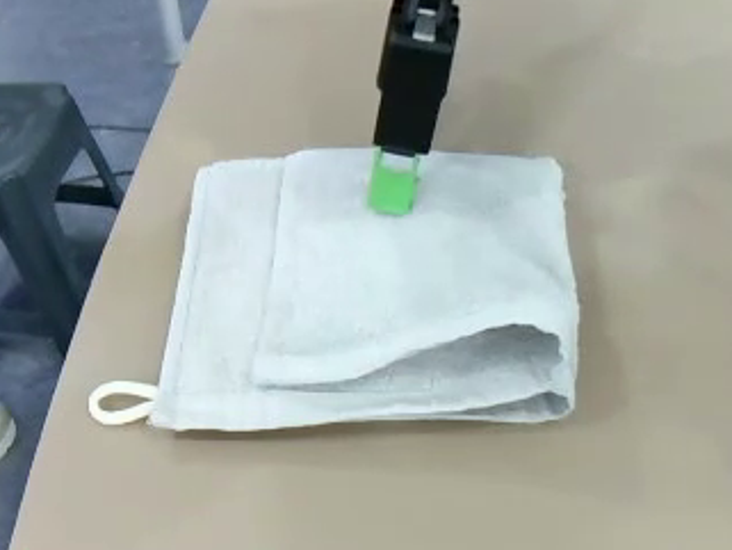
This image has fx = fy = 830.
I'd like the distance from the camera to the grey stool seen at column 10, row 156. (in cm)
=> 122.7
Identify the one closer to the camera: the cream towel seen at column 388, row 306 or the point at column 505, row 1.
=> cream towel seen at column 388, row 306
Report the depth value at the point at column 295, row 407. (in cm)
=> 38.3
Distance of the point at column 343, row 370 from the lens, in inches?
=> 15.5
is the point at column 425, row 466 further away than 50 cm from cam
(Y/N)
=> N.
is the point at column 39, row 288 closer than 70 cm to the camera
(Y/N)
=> N.
